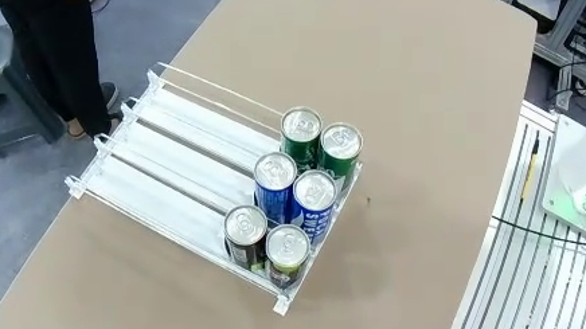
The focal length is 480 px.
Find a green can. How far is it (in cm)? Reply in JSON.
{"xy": [300, 124], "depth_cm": 59.6}
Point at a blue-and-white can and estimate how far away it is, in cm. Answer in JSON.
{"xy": [315, 191], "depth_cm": 55.7}
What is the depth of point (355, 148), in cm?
57.7
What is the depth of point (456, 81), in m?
0.773
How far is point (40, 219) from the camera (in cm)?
172.3
